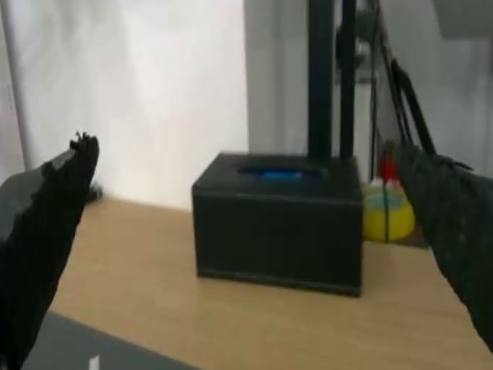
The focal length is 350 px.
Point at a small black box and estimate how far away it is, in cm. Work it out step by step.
Pixel: (280, 219)
Opposite edges: (194, 221), (361, 227)
Size in the image = sqrt((361 - 194)**2 + (227 - 221)**2) = 167 px
Real size ~ 19.9 cm
Depth = focal length * real size / size in the image = 350 * 19.9 / 167 = 41.7 cm
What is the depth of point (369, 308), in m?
0.381
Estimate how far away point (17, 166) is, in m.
0.811
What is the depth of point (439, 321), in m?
0.354
